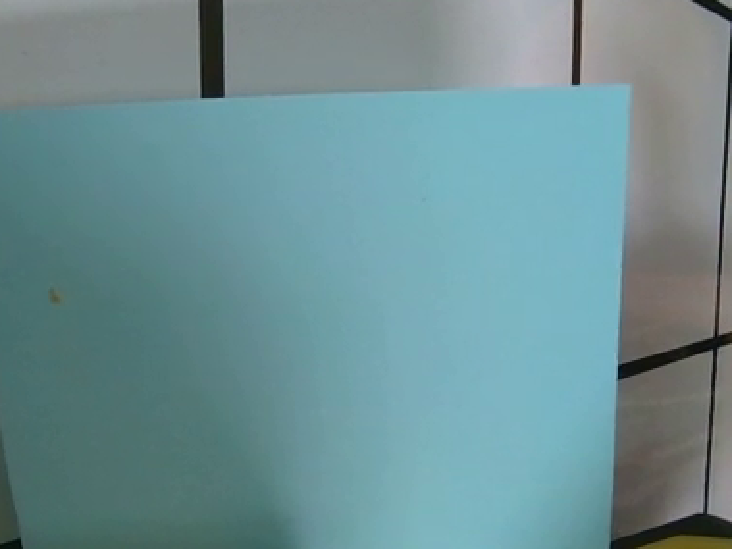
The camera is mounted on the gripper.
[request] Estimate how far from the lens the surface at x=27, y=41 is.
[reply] Roughly 8.2 cm
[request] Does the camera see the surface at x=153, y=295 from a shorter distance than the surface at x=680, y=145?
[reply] Yep
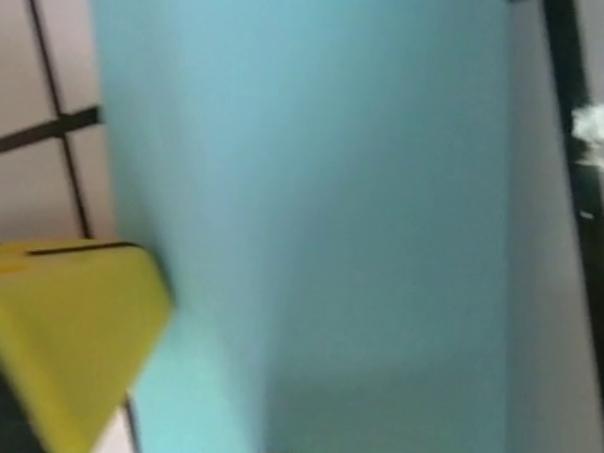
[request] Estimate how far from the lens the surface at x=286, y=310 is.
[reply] Roughly 11.8 cm
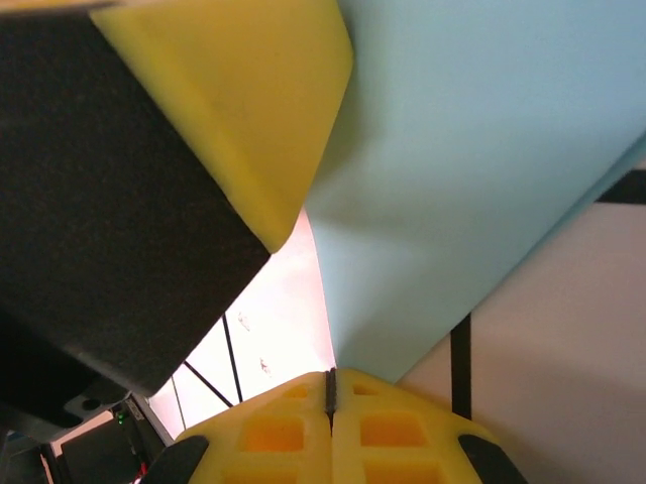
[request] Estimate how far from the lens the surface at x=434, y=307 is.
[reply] Roughly 7.1 cm
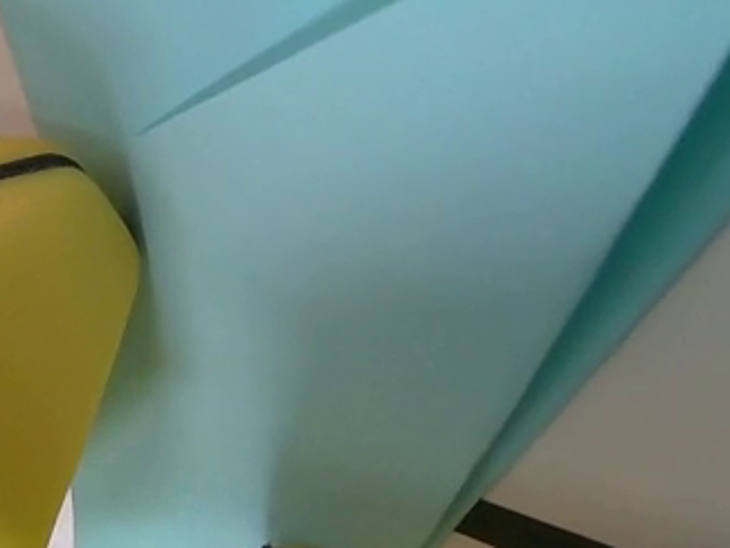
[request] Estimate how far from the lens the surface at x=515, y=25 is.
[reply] Roughly 5.8 cm
